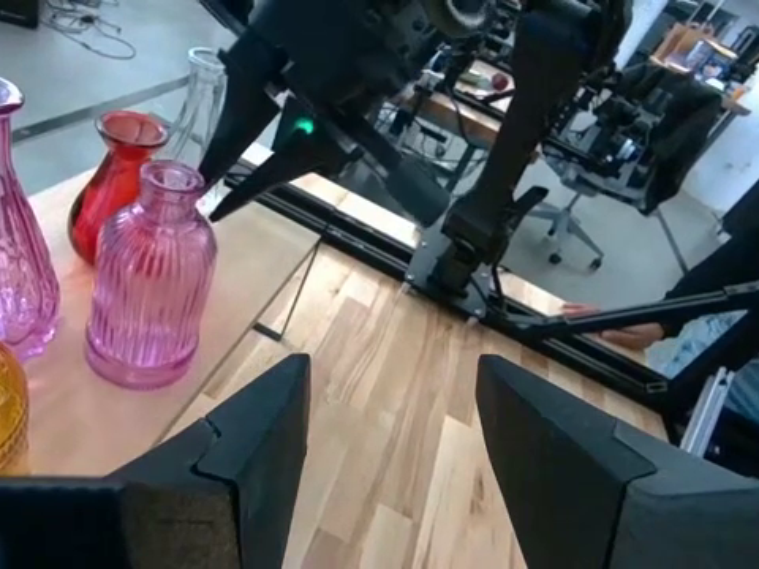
Q1. For a loop over y counting up from 0 in top-left-origin pixel coordinates, which is reached first, the red vase at (135, 135) or the tall fluted pink vase at (155, 237)?
A1. The red vase

Q2. If the red vase at (135, 135) were nudged away from the picture's centre line, which way would it travel, right or left?
A2. Left

